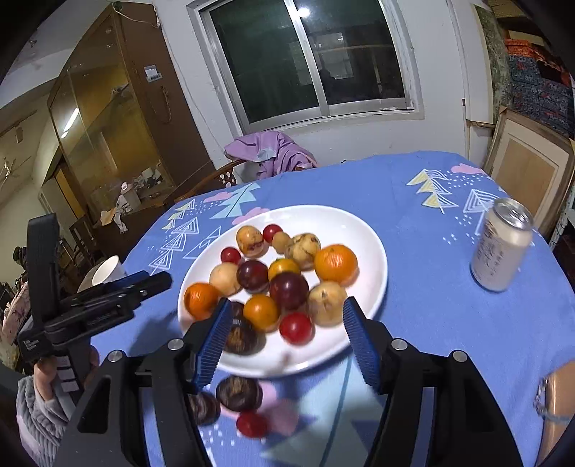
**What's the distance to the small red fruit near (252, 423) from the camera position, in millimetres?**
around 137 mm

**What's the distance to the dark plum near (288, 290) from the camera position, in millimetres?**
around 201 mm

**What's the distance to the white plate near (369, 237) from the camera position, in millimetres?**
around 252 mm

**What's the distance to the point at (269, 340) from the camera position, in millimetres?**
around 213 mm

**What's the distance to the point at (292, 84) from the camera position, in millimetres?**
around 1102 mm

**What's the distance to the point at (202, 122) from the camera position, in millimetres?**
around 1208 mm

